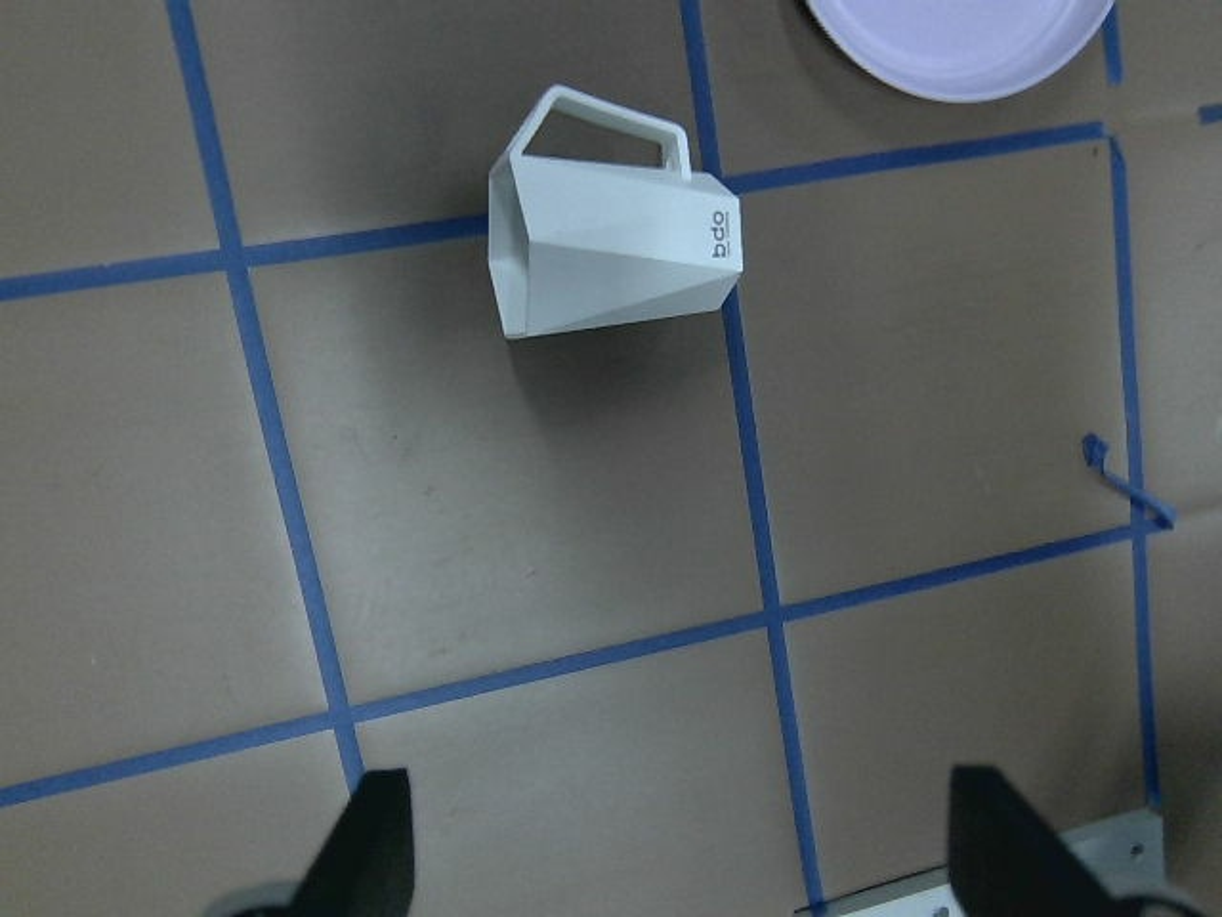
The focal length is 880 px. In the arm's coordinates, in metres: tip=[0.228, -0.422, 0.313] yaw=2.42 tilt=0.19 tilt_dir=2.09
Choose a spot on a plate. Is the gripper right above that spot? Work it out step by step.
Plate: at (940, 48)
Going straight down, the gripper lands at: (534, 475)
Gap right in the picture ≈ 0.219 m
Gap up in the picture ≈ 0.219 m
Picture right, in the arm's axes = (cos(yaw), sin(yaw)) = (cos(2.42), sin(2.42)) = (-0.751, 0.661)
Picture up, in the arm's axes = (-sin(yaw), cos(yaw)) = (-0.661, -0.751)
Move = gap right × picture right + gap up × picture up = 0.219 × (-0.751, 0.661) + 0.219 × (-0.661, -0.751) = (-0.309, -0.020) m
Goal = tip + move = (0.228, -0.422) + (-0.309, -0.020) = (-0.081, -0.442) m
Length of the move = √((-0.309)² + (-0.020)²) = 0.310 m
Lined up (within 0.02 m)? 0.310 ≥ 0.02, so no
